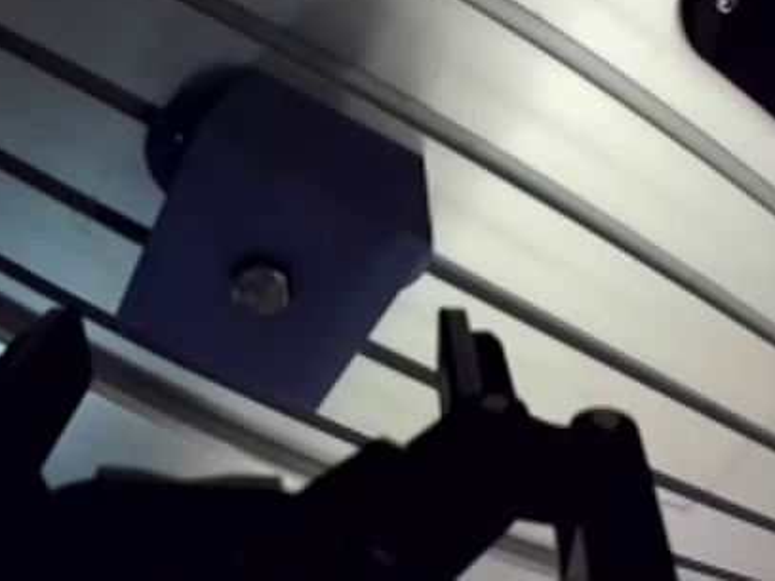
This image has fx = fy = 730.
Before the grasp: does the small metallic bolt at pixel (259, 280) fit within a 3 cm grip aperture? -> yes
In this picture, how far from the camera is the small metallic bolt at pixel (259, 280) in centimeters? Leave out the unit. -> 21.4
